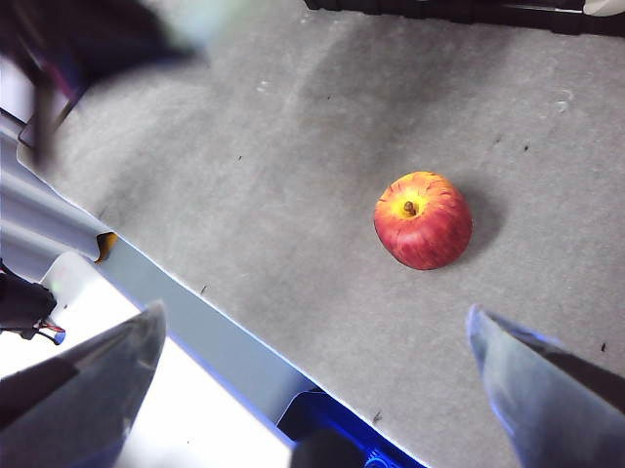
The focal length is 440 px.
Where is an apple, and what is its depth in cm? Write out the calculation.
Pixel: (422, 216)
Opposite edges: (389, 186), (459, 256)
Size in pixels = sqrt((459 - 389)^2 + (256 - 186)^2) = 99 px
Real size: about 7.4 cm
Distance = focal length * real size / size in pixels = 440 * 7.4 / 99 = 32.9 cm
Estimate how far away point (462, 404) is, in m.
0.31
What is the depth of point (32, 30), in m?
0.31
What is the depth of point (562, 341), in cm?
30.3
